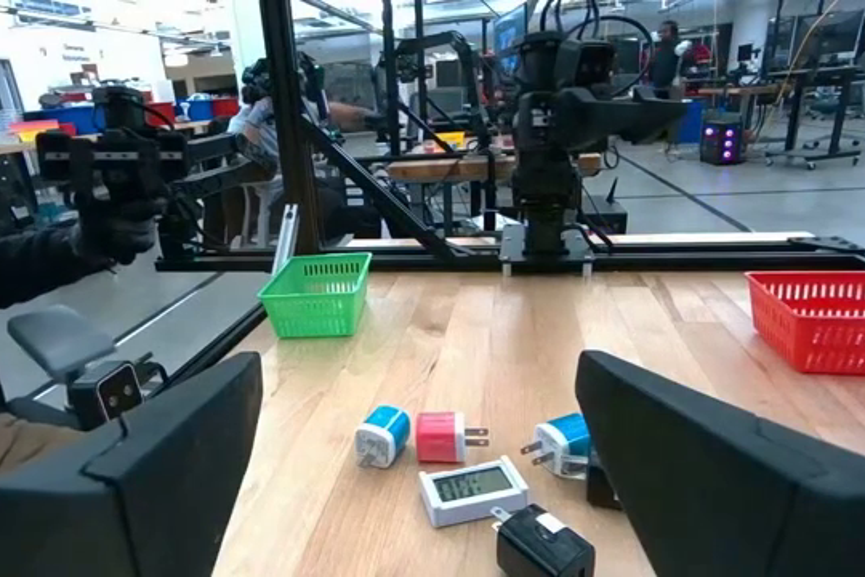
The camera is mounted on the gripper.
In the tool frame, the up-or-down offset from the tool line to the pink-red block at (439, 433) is 17 cm down.
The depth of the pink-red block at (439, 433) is 37 cm.
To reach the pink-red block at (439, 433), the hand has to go right.
